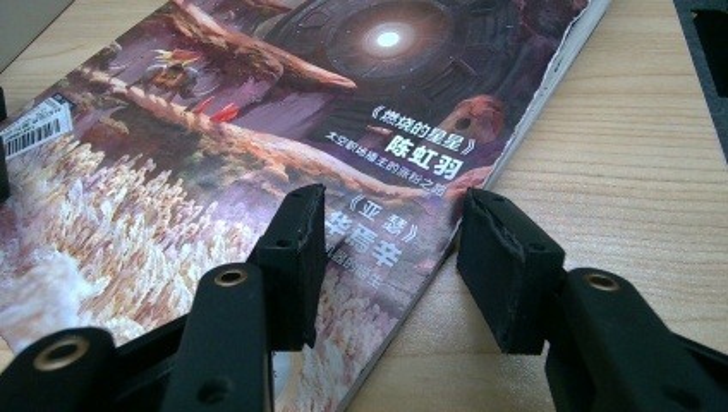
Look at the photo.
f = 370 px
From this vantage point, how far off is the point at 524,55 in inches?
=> approx. 4.8 inches
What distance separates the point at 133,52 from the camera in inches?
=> approx. 6.7 inches
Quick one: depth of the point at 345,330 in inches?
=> approx. 3.6 inches
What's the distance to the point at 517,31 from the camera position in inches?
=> approx. 5.1 inches
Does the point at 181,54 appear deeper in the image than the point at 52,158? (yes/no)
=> yes
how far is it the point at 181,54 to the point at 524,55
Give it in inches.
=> approx. 5.5 inches
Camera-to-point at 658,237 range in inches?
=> approx. 4.2 inches
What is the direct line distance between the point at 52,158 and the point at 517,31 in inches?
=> approx. 7.0 inches
